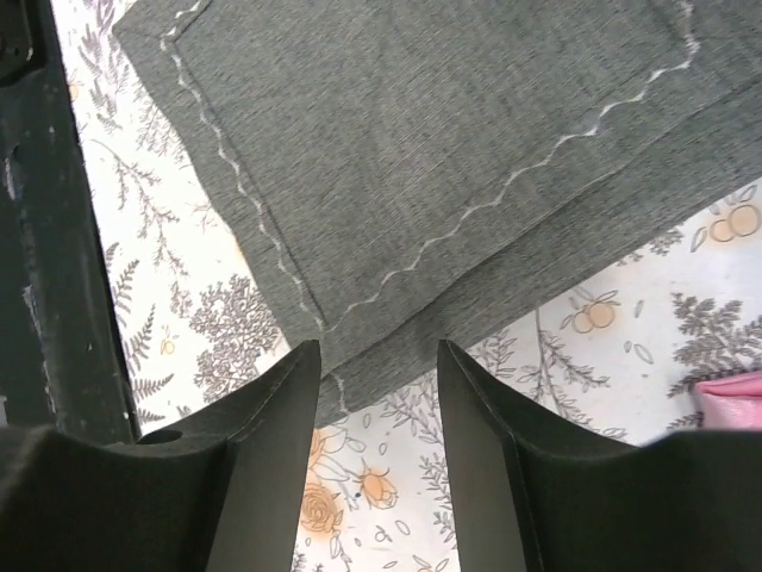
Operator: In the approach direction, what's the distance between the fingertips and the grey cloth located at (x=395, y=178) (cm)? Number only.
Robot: 9.5
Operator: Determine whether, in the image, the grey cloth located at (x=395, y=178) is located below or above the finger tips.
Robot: above
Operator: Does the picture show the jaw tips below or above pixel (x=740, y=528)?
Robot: above
